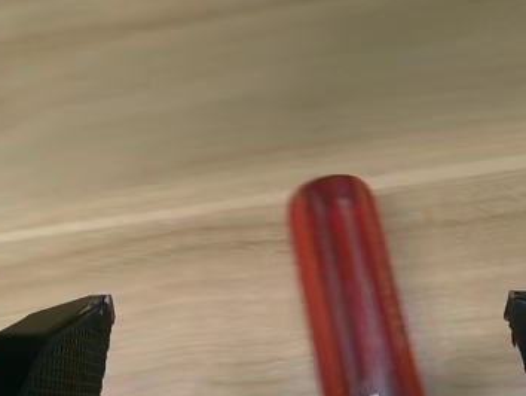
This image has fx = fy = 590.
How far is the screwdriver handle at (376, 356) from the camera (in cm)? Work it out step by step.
Actual size ≈ 2.3 cm
Edges: (318, 370), (409, 349)
Apparent size = sqrt((409 - 318)^2 + (370 - 349)^2) = 93 px
Distance from the camera = focal length * actual size / apparent size = 590 * 2.3 / 93 = 14.6 cm
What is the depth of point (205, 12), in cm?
19.8
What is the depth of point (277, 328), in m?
0.155
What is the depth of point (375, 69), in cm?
17.8
